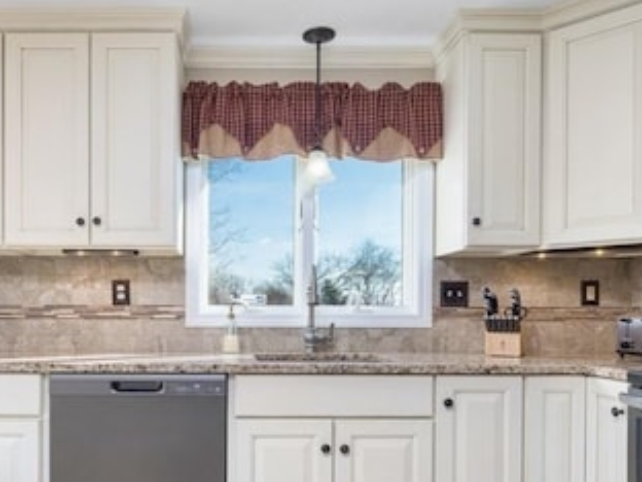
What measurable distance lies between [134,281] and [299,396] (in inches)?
39.0

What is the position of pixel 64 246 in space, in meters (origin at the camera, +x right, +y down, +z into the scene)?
(-1.03, 0.02, 2.44)

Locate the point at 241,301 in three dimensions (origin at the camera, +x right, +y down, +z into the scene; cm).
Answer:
(-37, 28, 288)

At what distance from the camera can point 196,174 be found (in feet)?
9.50

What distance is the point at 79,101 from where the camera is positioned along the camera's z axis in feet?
8.12

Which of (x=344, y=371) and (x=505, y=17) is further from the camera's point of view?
(x=505, y=17)

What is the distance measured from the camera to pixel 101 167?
8.10ft

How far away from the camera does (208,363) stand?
2.26 m

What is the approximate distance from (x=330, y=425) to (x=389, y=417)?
0.71ft

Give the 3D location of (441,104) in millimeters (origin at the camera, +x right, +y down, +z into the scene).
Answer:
(502, -585, 2992)

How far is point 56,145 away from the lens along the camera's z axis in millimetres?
2449

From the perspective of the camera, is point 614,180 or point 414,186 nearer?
point 614,180

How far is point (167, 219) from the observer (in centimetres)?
249

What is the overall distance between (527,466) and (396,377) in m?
0.57

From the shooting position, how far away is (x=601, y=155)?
2628 mm

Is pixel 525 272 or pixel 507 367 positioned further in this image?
pixel 525 272

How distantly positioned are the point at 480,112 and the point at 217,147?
108cm

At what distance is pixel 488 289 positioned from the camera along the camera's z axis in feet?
9.69

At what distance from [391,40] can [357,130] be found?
0.41 meters

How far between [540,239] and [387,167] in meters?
0.75

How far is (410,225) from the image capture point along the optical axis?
3.06 metres
